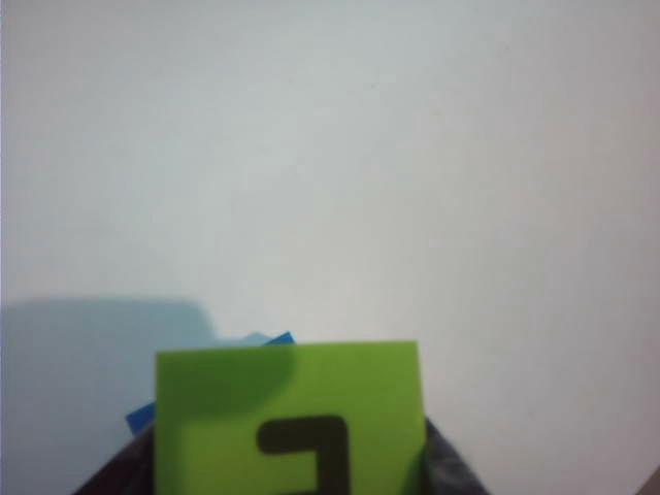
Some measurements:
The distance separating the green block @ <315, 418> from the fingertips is 0.6in.
